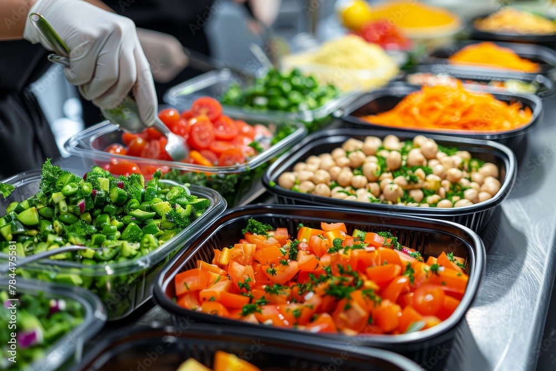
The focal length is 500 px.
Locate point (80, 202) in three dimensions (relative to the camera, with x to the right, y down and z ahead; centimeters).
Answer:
(-56, 5, 143)

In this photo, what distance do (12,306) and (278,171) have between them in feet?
3.75

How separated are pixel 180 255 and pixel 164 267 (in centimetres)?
6

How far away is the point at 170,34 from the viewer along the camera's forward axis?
3490 millimetres

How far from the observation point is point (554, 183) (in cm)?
217

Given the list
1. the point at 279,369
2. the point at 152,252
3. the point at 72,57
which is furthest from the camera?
the point at 72,57

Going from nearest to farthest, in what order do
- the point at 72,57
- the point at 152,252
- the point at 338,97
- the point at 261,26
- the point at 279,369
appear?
1. the point at 279,369
2. the point at 152,252
3. the point at 72,57
4. the point at 338,97
5. the point at 261,26

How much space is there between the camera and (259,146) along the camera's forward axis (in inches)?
86.2

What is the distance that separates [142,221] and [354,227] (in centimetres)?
65

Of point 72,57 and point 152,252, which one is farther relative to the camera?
point 72,57

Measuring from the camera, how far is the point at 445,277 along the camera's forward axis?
4.19ft

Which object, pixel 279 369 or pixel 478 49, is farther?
pixel 478 49

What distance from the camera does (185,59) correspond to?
335 cm

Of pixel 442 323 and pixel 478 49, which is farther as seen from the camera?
pixel 478 49

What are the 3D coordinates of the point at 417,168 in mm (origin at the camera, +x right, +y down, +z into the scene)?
(542, -65, 1950)

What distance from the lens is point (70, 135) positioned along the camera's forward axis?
248 cm

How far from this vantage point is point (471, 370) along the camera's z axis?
3.93ft

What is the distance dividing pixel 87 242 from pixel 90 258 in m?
0.10

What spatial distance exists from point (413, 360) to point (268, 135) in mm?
1448

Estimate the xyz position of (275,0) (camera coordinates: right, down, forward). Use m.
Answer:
(-0.02, -1.49, 4.05)

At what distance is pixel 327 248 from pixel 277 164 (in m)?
0.65

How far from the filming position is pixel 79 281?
1.23 metres

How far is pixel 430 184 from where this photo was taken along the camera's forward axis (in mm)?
1861
